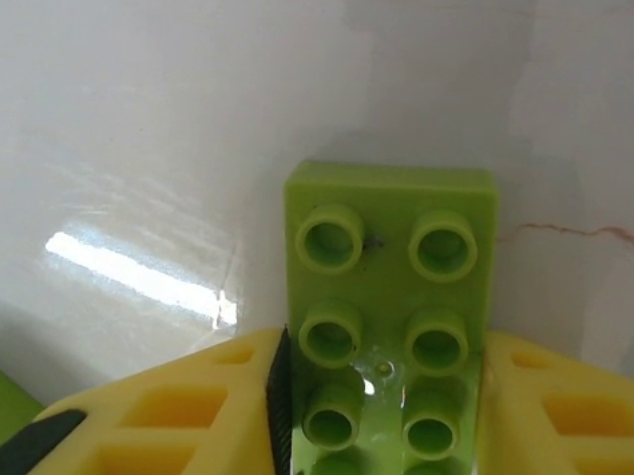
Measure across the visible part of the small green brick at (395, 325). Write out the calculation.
Physical span ≈ 3.1 cm
Endpoints: (289, 325), (484, 325)
Span in pixels = 484 - 289 = 195 px
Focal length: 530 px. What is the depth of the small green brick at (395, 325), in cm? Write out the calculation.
Depth = focal length × physical span / span in pixels = 530 × 3.1 / 195 = 8.4 cm
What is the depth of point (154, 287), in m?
0.10
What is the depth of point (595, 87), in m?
0.08
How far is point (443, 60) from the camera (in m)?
0.08
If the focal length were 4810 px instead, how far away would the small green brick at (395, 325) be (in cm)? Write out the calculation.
Depth = focal length × physical span / span in pixels = 4810 × 3.1 / 195 = 76.5 cm
